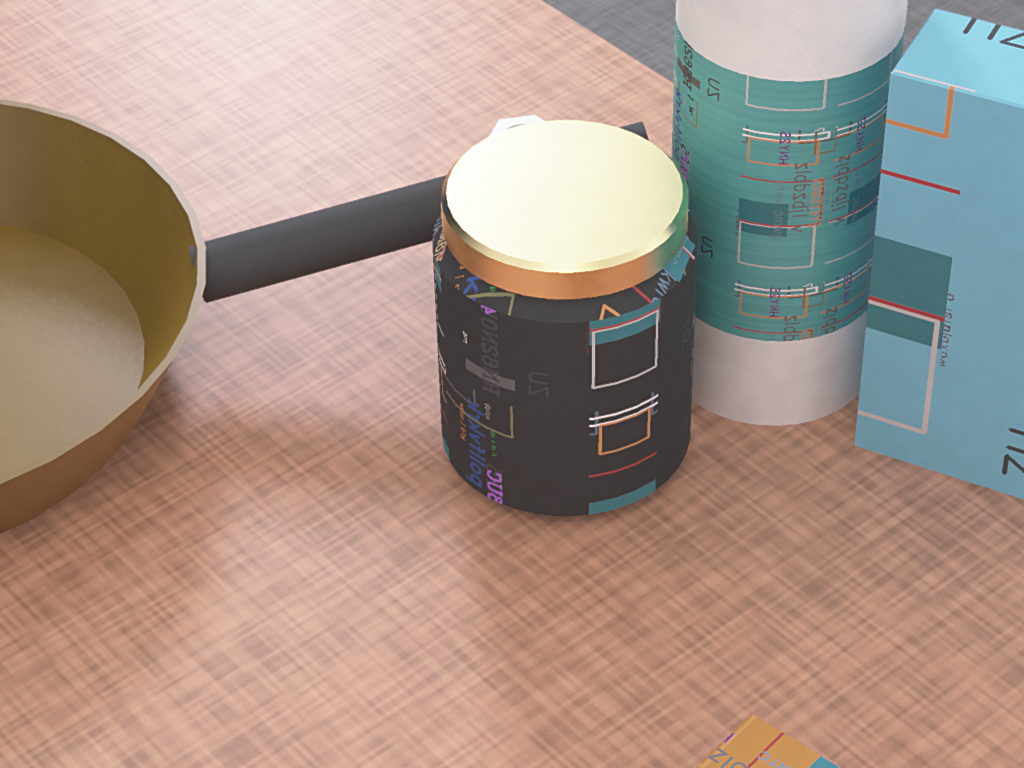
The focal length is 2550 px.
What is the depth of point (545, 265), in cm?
81.2
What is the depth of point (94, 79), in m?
1.091
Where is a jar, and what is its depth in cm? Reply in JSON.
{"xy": [565, 317], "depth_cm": 82.1}
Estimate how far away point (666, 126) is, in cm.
105.8
